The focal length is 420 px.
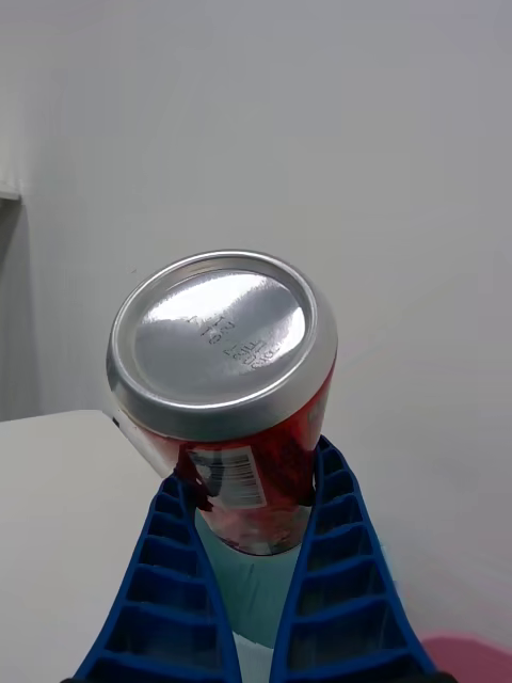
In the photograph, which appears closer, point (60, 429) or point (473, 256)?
point (473, 256)

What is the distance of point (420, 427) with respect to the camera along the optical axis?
35.9 centimetres

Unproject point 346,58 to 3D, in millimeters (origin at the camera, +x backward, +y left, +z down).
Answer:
(-383, -88, -265)

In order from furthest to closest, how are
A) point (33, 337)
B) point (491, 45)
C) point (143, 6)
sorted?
point (33, 337)
point (143, 6)
point (491, 45)

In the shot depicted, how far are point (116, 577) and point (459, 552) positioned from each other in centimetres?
36.9

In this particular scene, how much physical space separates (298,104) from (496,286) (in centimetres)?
27.2

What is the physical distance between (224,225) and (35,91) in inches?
33.10

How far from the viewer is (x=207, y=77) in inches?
20.84

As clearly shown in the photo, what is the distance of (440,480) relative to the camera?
0.35 m

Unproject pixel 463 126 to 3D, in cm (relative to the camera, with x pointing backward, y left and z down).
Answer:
(-31.5, -16.1, -16.6)

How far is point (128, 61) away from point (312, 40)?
40.3 centimetres

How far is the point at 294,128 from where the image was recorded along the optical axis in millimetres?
432

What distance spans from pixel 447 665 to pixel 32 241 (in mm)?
1208

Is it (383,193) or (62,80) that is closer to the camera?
(383,193)

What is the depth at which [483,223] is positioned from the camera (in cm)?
31.1

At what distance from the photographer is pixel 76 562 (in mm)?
487

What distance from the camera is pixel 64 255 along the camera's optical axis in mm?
940

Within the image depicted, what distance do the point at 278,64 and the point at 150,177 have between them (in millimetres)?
276

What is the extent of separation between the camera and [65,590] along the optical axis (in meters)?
0.45

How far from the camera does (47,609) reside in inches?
16.91

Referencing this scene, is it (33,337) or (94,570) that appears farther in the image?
(33,337)

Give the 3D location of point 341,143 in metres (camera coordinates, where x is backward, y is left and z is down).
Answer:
(-0.393, -0.085, -0.190)

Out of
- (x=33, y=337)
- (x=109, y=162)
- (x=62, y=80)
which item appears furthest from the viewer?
(x=33, y=337)
